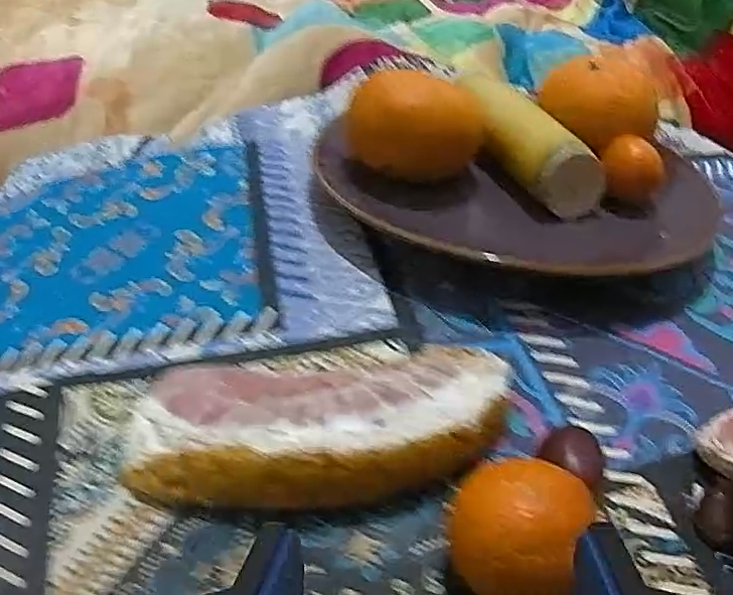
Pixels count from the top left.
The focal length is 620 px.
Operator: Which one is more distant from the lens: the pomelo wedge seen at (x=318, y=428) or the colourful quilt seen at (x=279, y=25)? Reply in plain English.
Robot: Of the pomelo wedge seen at (x=318, y=428) and the colourful quilt seen at (x=279, y=25), the one sitting further away is the colourful quilt.
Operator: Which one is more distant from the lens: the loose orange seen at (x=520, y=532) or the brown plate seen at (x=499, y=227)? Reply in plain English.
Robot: Of the loose orange seen at (x=520, y=532) and the brown plate seen at (x=499, y=227), the one sitting further away is the brown plate.
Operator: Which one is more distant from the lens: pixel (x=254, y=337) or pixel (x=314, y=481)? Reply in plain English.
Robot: Of pixel (x=254, y=337) and pixel (x=314, y=481), the one sitting further away is pixel (x=254, y=337).
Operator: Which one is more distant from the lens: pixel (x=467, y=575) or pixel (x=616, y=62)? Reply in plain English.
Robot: Of pixel (x=467, y=575) and pixel (x=616, y=62), the one sitting further away is pixel (x=616, y=62).
